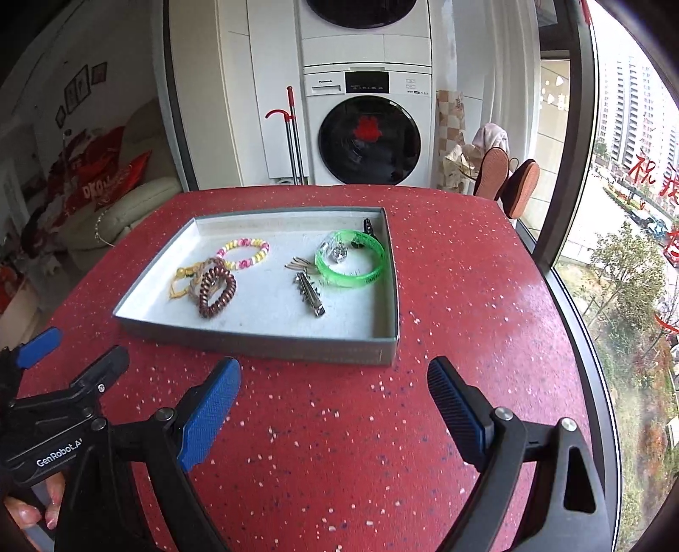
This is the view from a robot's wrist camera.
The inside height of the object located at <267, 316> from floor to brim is 3 cm.
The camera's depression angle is 40 degrees.
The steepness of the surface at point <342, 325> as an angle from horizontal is 1 degree.
